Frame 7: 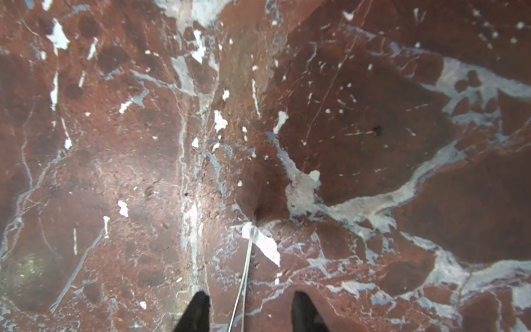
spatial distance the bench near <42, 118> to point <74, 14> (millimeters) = 50
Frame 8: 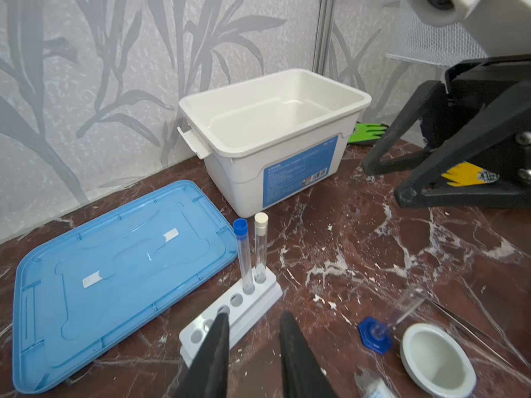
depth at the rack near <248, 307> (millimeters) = 294
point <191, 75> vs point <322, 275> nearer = point <322, 275>
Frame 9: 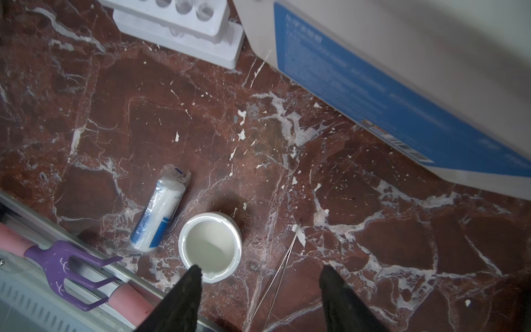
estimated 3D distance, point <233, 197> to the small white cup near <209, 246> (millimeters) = 62
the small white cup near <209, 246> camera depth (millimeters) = 229
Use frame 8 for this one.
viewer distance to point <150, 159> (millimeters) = 578
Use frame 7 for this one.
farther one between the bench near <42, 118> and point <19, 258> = point <19, 258>
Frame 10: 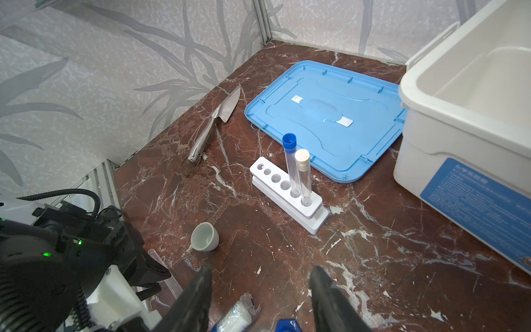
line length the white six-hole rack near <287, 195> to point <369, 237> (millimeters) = 134
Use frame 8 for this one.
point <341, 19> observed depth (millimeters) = 704
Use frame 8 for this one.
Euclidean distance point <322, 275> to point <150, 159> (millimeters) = 498
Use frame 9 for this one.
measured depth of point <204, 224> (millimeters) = 219
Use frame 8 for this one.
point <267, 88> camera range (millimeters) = 547
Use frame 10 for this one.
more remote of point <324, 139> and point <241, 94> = point <241, 94>
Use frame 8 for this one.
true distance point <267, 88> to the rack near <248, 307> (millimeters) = 462
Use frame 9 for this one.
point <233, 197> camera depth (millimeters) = 233
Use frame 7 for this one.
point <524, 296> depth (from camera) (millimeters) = 144
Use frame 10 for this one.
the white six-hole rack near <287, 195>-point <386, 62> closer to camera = white six-hole rack near <287, 195>
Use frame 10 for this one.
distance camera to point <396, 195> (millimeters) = 298
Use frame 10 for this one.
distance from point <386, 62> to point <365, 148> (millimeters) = 263
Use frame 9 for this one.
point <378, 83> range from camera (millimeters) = 117
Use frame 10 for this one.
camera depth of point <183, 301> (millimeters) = 70
